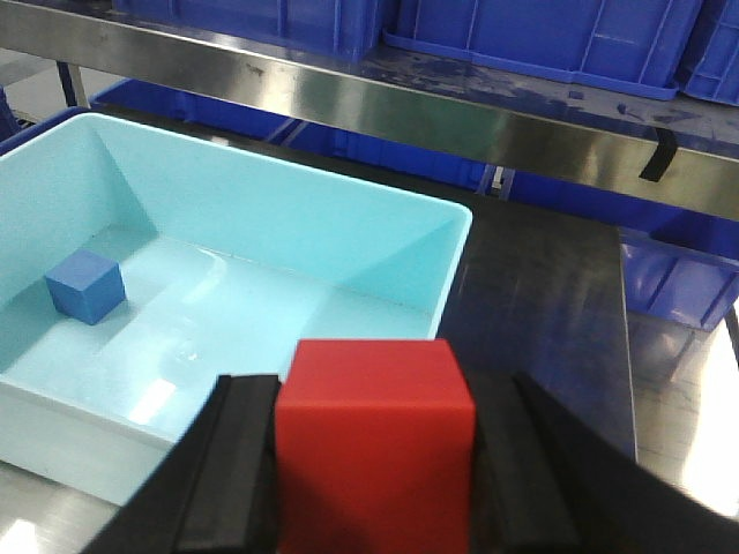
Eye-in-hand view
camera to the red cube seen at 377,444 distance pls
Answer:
95 millimeters
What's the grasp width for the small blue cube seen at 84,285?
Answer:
56 millimeters
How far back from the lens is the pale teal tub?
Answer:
432 millimeters
